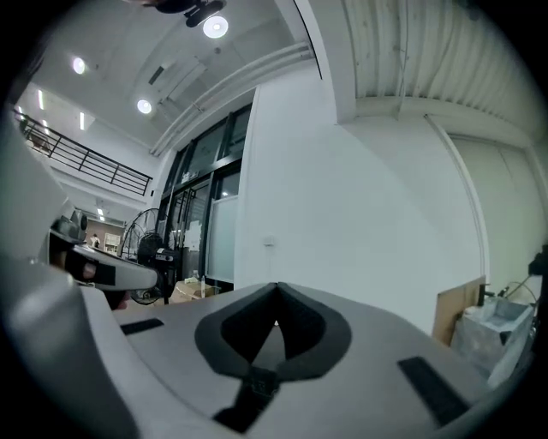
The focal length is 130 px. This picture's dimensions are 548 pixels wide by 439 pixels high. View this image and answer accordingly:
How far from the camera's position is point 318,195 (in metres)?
1.02

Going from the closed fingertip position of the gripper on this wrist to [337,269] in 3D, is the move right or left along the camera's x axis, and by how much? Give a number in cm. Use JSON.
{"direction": "right", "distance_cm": 43.9}

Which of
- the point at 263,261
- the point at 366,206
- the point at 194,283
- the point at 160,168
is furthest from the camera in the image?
the point at 160,168

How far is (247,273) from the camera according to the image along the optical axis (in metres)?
1.11

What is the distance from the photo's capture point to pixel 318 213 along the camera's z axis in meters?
0.98

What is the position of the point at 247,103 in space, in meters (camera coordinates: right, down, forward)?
(-0.719, -2.856, 2.513)

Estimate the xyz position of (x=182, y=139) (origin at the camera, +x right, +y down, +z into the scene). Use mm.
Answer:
(-3037, -2608, 3272)

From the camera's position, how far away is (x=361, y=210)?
850mm

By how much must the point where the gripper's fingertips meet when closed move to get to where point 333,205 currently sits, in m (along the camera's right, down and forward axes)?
(0.447, -0.163, 0.840)

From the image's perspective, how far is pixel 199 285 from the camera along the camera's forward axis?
1.34 meters

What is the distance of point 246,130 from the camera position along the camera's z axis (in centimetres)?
235.9

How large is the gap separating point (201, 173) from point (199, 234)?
4.023 ft

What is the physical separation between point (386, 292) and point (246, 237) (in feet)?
3.99

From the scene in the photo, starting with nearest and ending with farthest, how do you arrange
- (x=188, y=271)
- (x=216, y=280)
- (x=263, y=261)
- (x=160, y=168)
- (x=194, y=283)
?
(x=263, y=261), (x=194, y=283), (x=216, y=280), (x=188, y=271), (x=160, y=168)

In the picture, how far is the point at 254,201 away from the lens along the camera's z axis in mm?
1264

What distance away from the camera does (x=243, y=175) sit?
1417mm

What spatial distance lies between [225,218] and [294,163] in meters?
1.26

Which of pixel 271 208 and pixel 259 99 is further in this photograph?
pixel 259 99

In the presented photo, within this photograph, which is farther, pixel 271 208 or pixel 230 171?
pixel 230 171

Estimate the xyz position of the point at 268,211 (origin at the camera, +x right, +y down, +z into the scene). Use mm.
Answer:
(-72, -75, 1175)

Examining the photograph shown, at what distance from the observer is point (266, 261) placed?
106.2cm

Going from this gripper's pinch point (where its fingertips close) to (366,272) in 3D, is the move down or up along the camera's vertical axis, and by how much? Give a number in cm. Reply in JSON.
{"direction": "down", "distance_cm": 30.6}

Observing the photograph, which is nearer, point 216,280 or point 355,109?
point 355,109

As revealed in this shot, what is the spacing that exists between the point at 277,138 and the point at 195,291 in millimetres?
1949

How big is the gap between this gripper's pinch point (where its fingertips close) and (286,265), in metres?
0.94

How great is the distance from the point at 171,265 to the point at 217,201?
4.564 feet

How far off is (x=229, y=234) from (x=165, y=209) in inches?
122.12
